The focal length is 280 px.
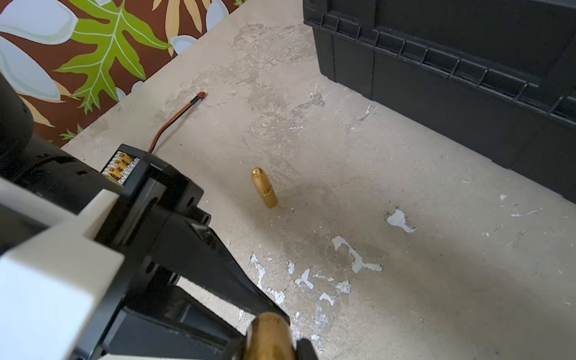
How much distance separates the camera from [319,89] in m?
0.471

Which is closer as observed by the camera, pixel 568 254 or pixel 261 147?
pixel 568 254

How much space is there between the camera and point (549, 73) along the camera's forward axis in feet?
0.798

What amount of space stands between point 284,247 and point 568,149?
0.287 meters

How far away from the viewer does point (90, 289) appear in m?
0.056

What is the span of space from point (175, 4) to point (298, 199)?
523mm

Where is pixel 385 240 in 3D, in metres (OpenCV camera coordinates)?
(0.111, 0.066, 0.325)

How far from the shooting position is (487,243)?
0.305 meters

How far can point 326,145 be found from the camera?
410mm

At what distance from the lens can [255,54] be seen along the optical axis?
55.6 centimetres

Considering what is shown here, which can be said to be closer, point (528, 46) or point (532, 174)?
point (528, 46)

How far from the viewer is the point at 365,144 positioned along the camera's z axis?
39.8cm

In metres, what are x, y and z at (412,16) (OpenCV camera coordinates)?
(0.125, -0.153, 0.302)

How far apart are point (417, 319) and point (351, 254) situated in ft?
0.283

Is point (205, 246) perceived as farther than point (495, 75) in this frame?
No

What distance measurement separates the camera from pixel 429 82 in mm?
332

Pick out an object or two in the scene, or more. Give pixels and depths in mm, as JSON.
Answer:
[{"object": "table", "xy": [426, 294], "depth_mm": 289}]

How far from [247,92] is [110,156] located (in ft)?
0.916
